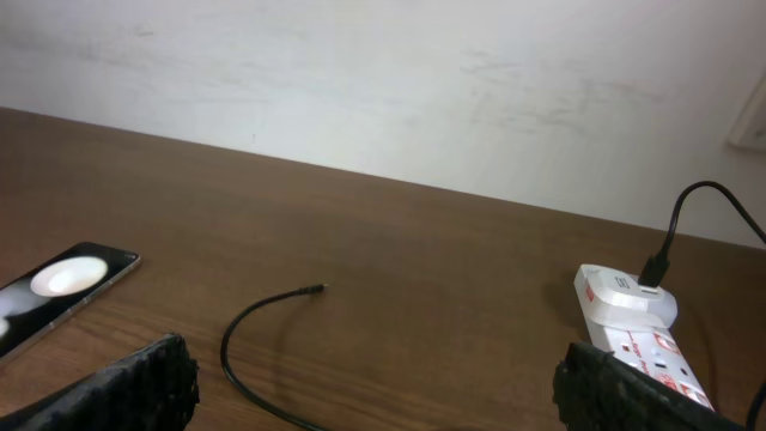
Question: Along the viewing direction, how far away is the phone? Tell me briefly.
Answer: About 32.3 cm from the camera.

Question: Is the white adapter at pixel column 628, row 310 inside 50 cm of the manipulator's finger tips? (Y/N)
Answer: Y

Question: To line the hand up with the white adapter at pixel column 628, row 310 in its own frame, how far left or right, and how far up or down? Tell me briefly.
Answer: It's 21.0 cm to the right and 13.8 cm down.

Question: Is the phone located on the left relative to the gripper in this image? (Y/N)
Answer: Y

